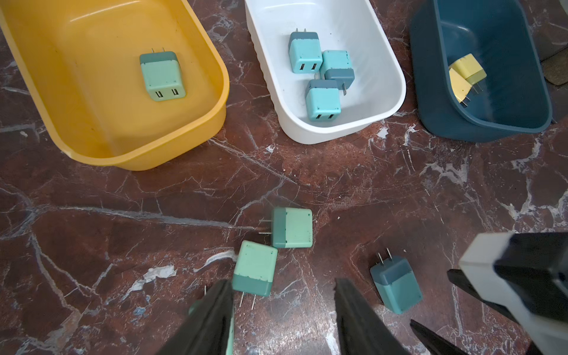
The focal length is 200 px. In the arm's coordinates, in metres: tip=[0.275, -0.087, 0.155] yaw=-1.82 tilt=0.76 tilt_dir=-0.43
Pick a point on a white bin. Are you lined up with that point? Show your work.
White bin: pixel (337, 132)
Going straight down, the gripper lands at: (264, 260)
Offset right in the picture ~ 0.076 m
Offset up in the picture ~ 0.127 m
Picture right, in the arm's axes = (cos(yaw), sin(yaw)) = (cos(-1.82), sin(-1.82)) = (-0.247, -0.969)
Picture up, in the arm's axes = (-sin(yaw), cos(yaw)) = (0.969, -0.247)
Move = offset right * picture right + offset up * picture up = 0.076 * (-0.247, -0.969) + 0.127 * (0.969, -0.247) = (0.104, -0.105) m
Target = tip + move = (0.275, -0.087) + (0.104, -0.105) = (0.379, -0.192) m
Length of the move = sqrt(0.104**2 + (-0.105)**2) = 0.148 m
Lined up (within 0.02 m)? 0.148 >= 0.02, so no
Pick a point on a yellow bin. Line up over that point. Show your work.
Yellow bin: pixel (172, 154)
Going straight down, the gripper lands at: (264, 260)
Offset right in the picture ~ -0.104 m
Offset up in the picture ~ 0.106 m
Picture right, in the arm's axes = (cos(yaw), sin(yaw)) = (cos(-1.82), sin(-1.82)) = (-0.247, -0.969)
Picture up, in the arm's axes = (-sin(yaw), cos(yaw)) = (0.969, -0.247)
Move = offset right * picture right + offset up * picture up = -0.104 * (-0.247, -0.969) + 0.106 * (0.969, -0.247) = (0.128, 0.075) m
Target = tip + move = (0.275, -0.087) + (0.128, 0.075) = (0.403, -0.012) m
Length of the move = sqrt(0.128**2 + 0.075**2) = 0.148 m
Lined up before the move (within 0.02 m)? 0.148 >= 0.02, so no
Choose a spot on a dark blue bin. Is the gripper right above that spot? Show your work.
Dark blue bin: pixel (460, 129)
Going straight down, the gripper lands at: (264, 260)
Offset right in the picture ~ 0.264 m
Offset up in the picture ~ 0.154 m
Picture right, in the arm's axes = (cos(yaw), sin(yaw)) = (cos(-1.82), sin(-1.82)) = (-0.247, -0.969)
Picture up, in the arm's axes = (-sin(yaw), cos(yaw)) = (0.969, -0.247)
Move = offset right * picture right + offset up * picture up = 0.264 * (-0.247, -0.969) + 0.154 * (0.969, -0.247) = (0.084, -0.294) m
Target = tip + move = (0.275, -0.087) + (0.084, -0.294) = (0.359, -0.381) m
Length of the move = sqrt(0.084**2 + (-0.294)**2) = 0.306 m
Lined up (within 0.02 m)? 0.306 >= 0.02, so no
